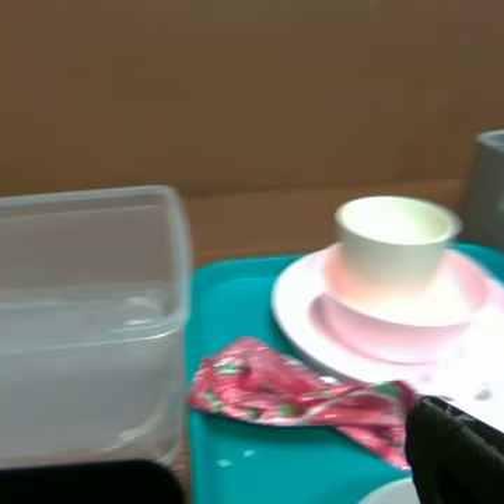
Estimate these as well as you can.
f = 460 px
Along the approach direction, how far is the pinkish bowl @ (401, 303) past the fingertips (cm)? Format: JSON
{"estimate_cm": 19.6}
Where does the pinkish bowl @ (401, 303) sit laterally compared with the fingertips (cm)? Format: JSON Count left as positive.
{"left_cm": -14.5}
